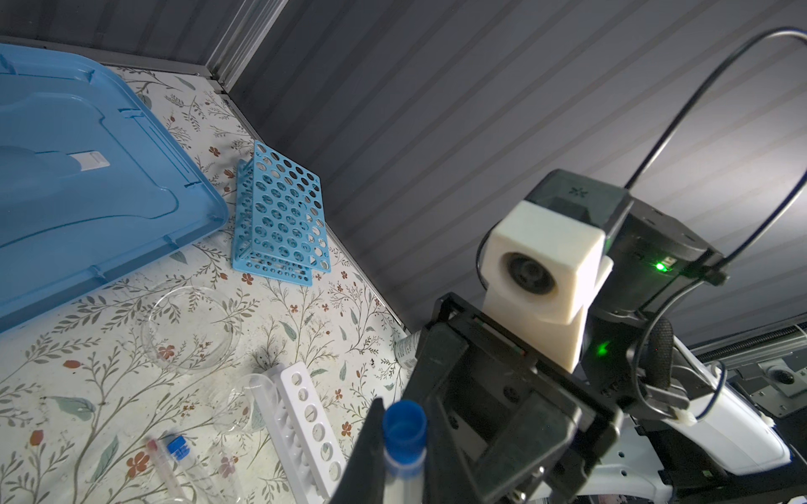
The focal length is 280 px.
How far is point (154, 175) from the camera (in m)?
0.357
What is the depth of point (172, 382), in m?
0.285
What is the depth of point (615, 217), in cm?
9.0
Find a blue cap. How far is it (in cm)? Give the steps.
Position in the image: (404, 417)
Edges: (383, 432), (426, 432)
Size in pixels = 426 - 383 = 43 px
Physical size ≈ 1.2 cm
Distance = focal length · physical size / size in pixels = 280 · 1.2 / 43 = 7.8 cm
